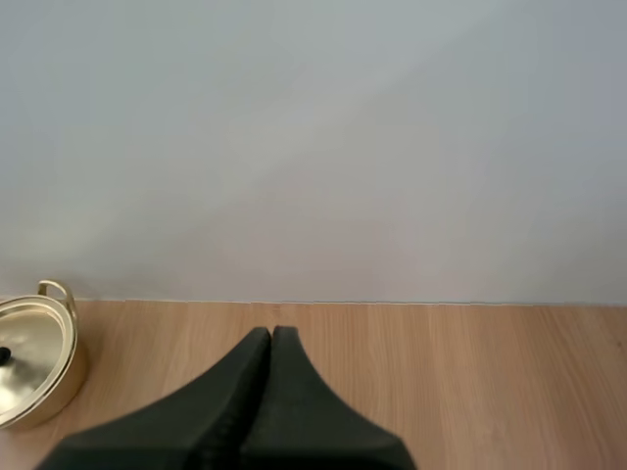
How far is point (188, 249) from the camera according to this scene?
0.468 m

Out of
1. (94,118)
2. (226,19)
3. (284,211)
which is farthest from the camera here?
(284,211)

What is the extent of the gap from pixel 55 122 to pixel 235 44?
7.15 inches

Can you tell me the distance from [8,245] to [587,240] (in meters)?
0.694

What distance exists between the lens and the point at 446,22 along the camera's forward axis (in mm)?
237

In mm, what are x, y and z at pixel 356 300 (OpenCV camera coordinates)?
(58, 88, 548)

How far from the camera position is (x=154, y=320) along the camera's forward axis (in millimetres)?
565

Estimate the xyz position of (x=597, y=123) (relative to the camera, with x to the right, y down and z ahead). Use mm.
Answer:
(217, -89, 290)

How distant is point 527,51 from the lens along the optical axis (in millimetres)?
250

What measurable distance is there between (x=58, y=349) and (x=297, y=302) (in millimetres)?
313

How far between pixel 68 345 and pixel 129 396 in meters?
0.103

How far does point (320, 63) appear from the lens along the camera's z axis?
26.5 cm

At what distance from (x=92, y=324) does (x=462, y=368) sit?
0.535m

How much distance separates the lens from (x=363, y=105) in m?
0.291

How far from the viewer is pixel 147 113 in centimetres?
30.7

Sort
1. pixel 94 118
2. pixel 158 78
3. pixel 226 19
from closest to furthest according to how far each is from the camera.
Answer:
1. pixel 226 19
2. pixel 158 78
3. pixel 94 118

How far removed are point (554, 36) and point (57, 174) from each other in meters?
0.436

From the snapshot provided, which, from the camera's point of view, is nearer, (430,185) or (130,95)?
(130,95)

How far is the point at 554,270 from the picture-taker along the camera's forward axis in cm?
45.7

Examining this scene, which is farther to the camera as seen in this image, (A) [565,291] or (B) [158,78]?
(A) [565,291]

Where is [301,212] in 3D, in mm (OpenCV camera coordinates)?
(-15, -27, 399)

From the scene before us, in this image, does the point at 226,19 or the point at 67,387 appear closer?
the point at 226,19

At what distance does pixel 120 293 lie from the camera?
57.7 cm
